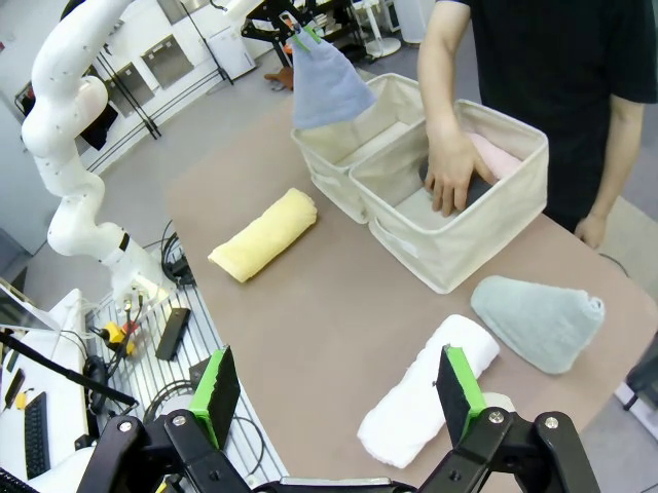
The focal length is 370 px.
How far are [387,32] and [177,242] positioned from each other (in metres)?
3.160

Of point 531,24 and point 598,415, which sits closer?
point 531,24

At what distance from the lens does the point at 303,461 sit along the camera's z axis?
19.35 inches

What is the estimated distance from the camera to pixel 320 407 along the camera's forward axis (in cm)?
53.6

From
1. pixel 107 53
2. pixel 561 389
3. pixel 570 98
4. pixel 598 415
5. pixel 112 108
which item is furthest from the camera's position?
pixel 112 108

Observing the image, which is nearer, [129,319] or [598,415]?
[129,319]

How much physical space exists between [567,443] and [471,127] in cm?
68.3

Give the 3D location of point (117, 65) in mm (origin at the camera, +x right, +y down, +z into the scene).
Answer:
(-2341, -2102, 3268)

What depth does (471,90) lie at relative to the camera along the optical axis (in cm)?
234.3

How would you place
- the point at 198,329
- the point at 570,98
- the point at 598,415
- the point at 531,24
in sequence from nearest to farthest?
the point at 531,24 < the point at 570,98 < the point at 198,329 < the point at 598,415

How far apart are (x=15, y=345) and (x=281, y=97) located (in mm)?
3100

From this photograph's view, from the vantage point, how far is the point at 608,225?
4.643ft

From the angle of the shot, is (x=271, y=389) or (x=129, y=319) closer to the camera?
(x=271, y=389)

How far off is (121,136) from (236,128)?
1.827 meters

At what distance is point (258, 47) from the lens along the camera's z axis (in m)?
3.918

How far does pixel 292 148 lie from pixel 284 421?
69.6 cm

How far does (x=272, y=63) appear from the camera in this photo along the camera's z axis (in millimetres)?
3788

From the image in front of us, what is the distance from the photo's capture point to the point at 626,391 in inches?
40.50

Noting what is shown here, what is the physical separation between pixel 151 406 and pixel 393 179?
0.751m

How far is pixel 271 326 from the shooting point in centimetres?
65.6

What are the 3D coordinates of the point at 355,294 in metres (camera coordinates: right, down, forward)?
(0.044, 0.067, 0.634)

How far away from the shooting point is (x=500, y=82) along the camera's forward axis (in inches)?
25.75

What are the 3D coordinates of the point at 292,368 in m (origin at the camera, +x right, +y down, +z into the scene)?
(-0.061, 0.186, 0.592)
